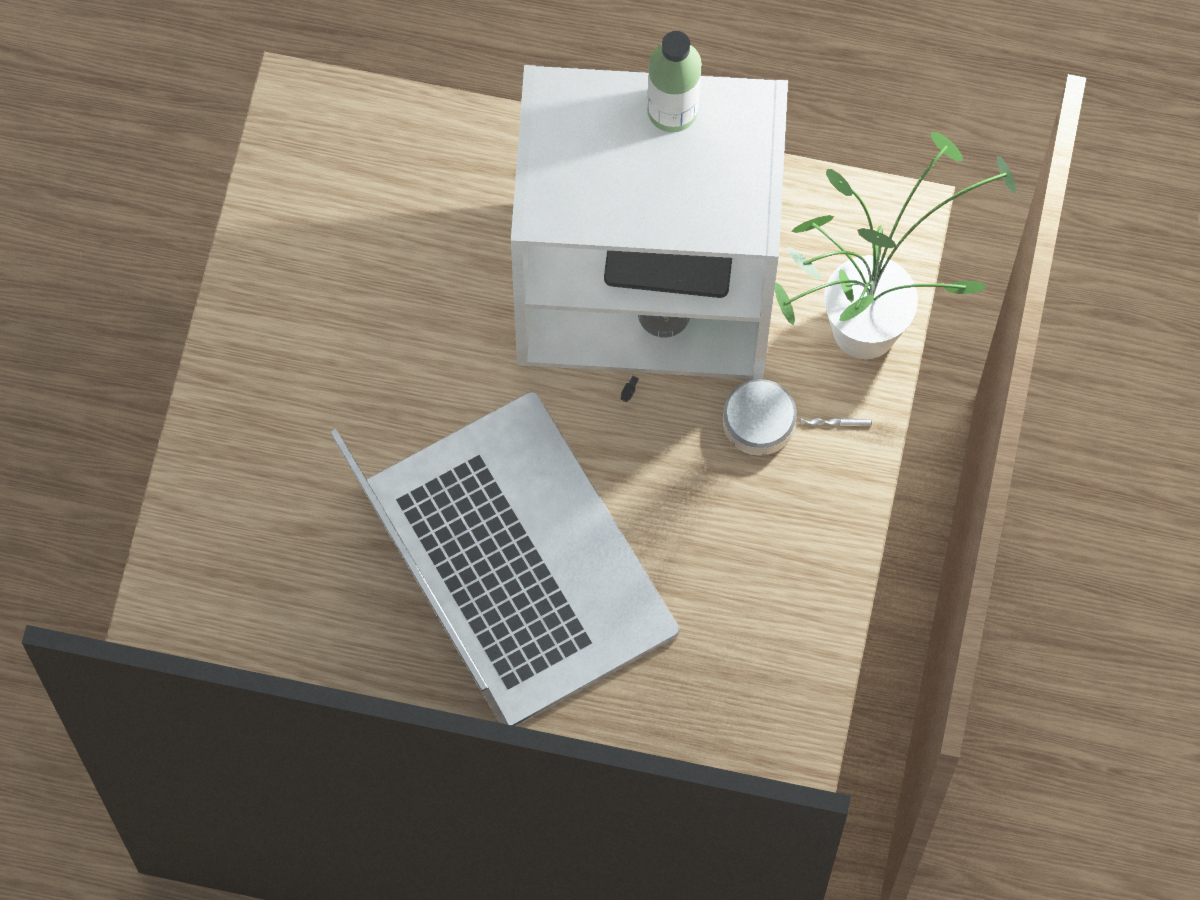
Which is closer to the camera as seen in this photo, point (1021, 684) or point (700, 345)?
point (700, 345)

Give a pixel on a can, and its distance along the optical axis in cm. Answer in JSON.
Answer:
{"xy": [759, 417], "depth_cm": 427.7}

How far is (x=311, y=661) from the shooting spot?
4.213 metres

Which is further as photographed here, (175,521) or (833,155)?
(833,155)

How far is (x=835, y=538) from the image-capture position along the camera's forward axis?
4.265 meters

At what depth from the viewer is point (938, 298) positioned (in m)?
5.101

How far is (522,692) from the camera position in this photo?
4.190 meters

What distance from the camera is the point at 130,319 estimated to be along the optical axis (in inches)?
200.27

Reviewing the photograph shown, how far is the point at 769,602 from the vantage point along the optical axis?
4239 millimetres

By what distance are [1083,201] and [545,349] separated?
112.9 centimetres

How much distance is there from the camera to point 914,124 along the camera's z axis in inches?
204.29

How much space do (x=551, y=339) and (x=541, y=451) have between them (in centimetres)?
14.0

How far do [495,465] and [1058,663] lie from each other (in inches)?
39.93

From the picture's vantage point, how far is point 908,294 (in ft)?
13.981

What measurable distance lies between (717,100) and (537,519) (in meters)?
0.552

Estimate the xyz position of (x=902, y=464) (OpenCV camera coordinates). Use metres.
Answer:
(0.412, 0.020, 5.020)

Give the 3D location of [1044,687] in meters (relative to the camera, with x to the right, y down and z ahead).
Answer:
(0.592, 0.316, 4.917)

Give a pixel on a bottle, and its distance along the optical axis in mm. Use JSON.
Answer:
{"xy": [674, 83], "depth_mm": 3907}

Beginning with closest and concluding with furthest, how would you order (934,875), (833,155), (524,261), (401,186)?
(524,261) < (401,186) < (934,875) < (833,155)
